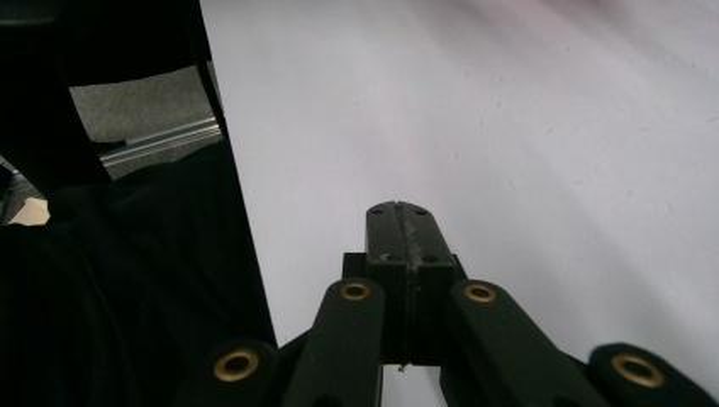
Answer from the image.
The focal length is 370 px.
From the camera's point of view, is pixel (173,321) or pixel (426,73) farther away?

Pixel (173,321)

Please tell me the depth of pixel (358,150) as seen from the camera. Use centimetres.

17.6 centimetres

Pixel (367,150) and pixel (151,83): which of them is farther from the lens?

Pixel (151,83)

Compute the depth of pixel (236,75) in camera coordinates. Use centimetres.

22.4 centimetres

